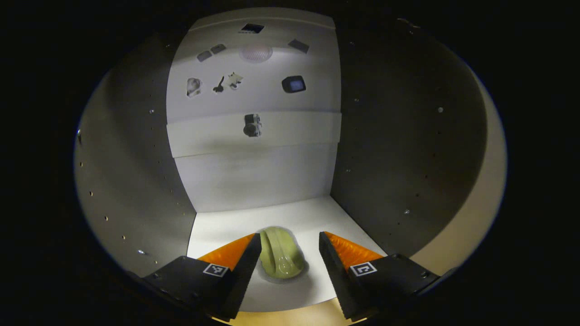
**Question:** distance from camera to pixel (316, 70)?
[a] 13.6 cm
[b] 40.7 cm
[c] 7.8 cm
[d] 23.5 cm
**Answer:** d

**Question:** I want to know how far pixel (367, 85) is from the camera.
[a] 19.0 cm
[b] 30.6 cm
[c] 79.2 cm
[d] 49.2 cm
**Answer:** a

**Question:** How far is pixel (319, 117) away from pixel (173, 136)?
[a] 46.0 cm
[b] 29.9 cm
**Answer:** b

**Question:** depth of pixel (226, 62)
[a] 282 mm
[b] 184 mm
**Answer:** b

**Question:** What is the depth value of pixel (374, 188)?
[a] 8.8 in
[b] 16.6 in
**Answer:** a

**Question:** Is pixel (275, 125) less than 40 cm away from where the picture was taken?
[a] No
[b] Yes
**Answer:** b

